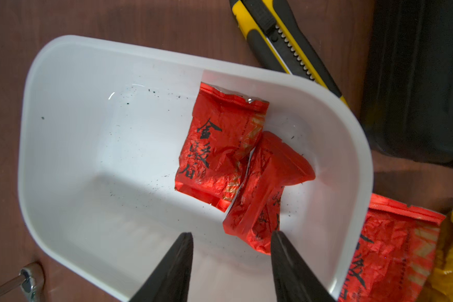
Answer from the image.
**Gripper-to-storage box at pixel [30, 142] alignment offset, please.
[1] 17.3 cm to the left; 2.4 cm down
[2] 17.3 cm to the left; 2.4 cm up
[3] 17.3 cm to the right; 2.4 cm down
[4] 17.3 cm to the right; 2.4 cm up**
[2]

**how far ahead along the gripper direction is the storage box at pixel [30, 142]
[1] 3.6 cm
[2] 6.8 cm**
[2]

